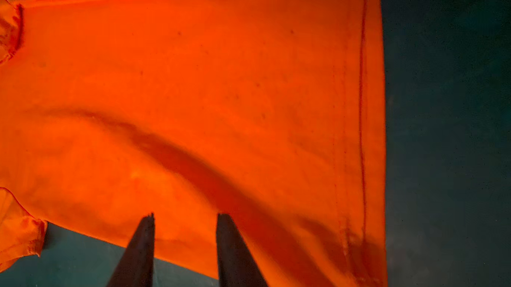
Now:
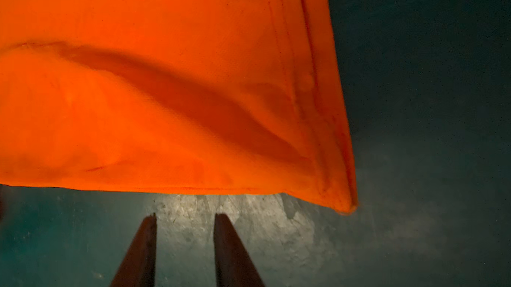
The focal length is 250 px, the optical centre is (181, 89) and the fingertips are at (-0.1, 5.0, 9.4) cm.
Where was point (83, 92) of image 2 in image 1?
[148, 174]
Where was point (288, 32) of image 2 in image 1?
[347, 193]
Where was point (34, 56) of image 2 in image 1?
[102, 128]
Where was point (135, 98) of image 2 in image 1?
[199, 198]
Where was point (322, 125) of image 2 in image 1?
[368, 282]
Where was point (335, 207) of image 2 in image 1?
out of view
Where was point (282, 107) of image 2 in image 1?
[335, 253]
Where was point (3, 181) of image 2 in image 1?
[59, 224]
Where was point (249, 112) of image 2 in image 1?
[304, 245]
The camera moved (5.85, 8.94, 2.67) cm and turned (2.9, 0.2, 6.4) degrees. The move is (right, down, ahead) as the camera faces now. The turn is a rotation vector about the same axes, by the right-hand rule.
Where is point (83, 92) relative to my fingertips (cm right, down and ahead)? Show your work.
In image 1: (148, 174)
Lens distortion: small
Corrected for the turn = (148, 174) rotated by (-2.9, -0.2, -6.4) degrees = (157, 192)
Shift in y = 192 - 92 = 100 px
Pixels from centre = 192 - 89 = 103 px
Depth = (focal length × move down - pixels from centre × move ahead) / shift = (250 × 8.94 - 103 × 2.67) / 100 = (2235 - 275.01) / 100 = 1959.99 / 100 = 19.6 cm
Right of the camera = (x - centre x) × depth / focal length = (83 - 181) × 19.6 / 250 = -7.7 cm
Down from the camera = (y - centre y) × depth / focal length = (92 - 89) × 19.6 / 250 = 0.2 cm
Offset = (right, down, depth) - fingertips = (-7.7, 0.2, 19.6) - (-0.1, 5.0, 9.4) = (-7.6, -4.8, 10.2) cm
Is that point where the fingertips would close? no
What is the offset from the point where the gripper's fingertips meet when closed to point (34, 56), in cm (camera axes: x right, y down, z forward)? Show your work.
In image 1: (102, 128)
Lens distortion: small
Corrected for the turn = (102, 128) rotated by (-2.9, -0.2, -6.4) degrees = (106, 150)
Shift in y = 150 - 56 = 94 px
Pixels from centre = 150 - 89 = 61 px
Depth = (focal length × move down - pixels from centre × move ahead) / shift = (250 × 8.94 - 61 × 2.67) / 94 = (2235 - 162.87) / 94 = 2072.13 / 94 = 22.0 cm
Right of the camera = (x - centre x) × depth / focal length = (34 - 181) × 22.0 / 250 = -12.9 cm
Down from the camera = (y - centre y) × depth / focal length = (56 - 89) × 22.0 / 250 = -2.9 cm
Offset = (right, down, depth) - fingertips = (-12.9, -2.9, 22.0) - (-0.1, 5.0, 9.4) = (-12.8, -7.9, 12.6) cm
Is that point where the fingertips would close? no
